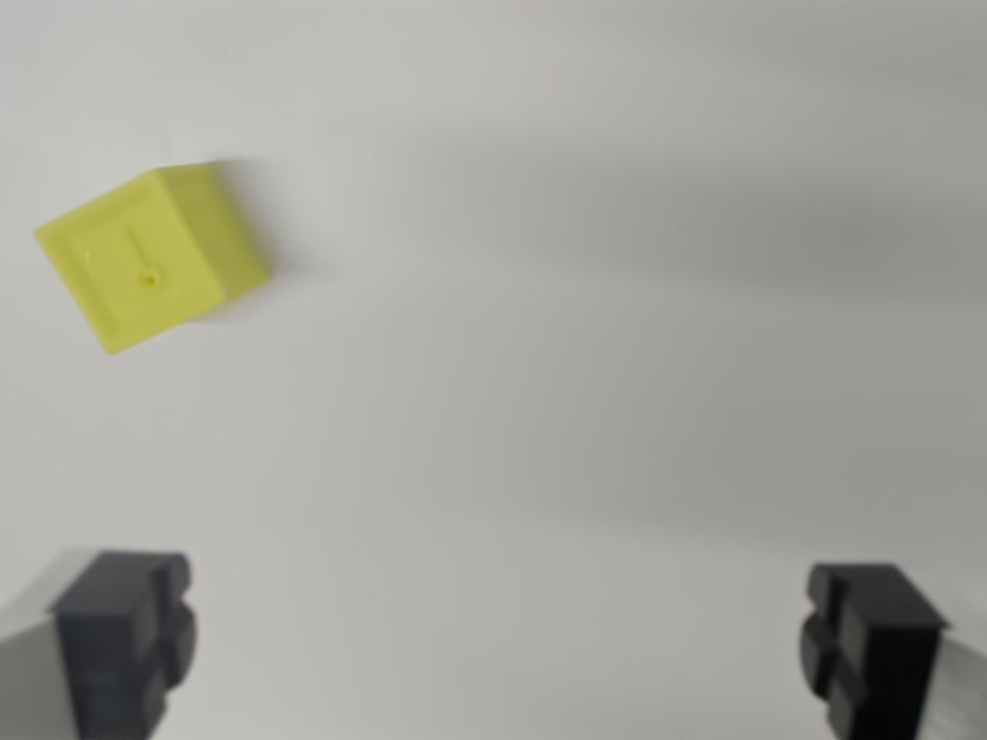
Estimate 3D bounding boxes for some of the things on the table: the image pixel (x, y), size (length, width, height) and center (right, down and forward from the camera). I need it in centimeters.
1. yellow cube: [164, 248], [5.8, 5.3, 5.2], [-13.3, -4.7, 32.1] cm

